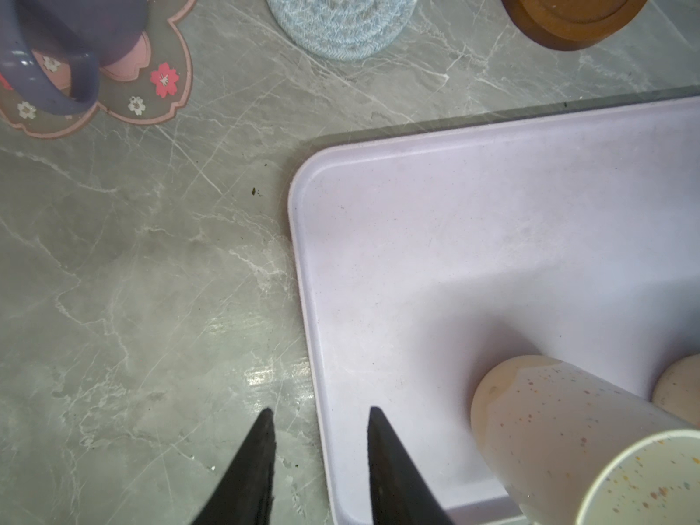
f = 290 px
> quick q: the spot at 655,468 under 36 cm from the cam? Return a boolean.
true
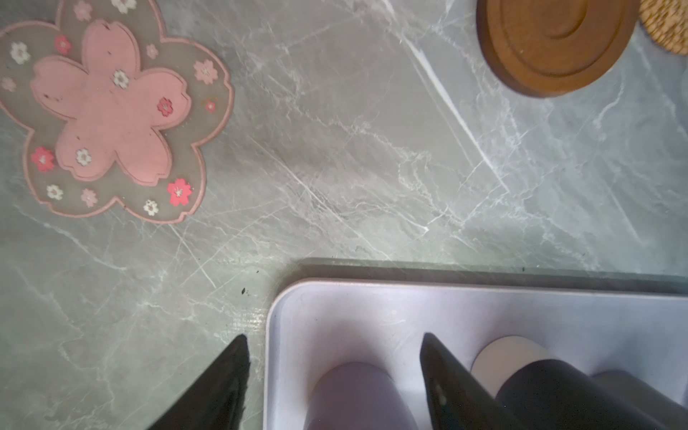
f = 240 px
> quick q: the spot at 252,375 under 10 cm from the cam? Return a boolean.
false
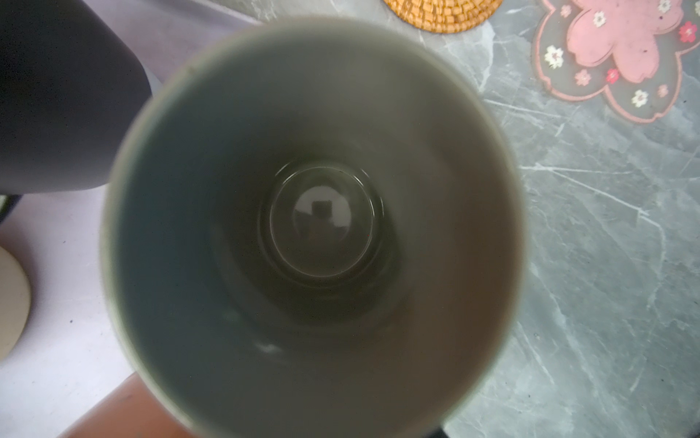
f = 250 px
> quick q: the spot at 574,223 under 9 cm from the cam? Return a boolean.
false
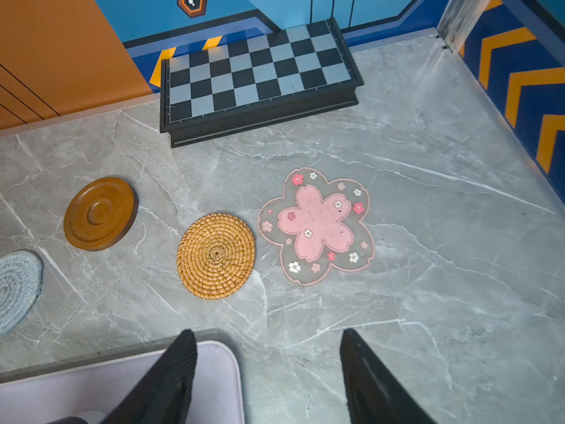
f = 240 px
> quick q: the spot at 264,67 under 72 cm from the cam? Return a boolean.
true
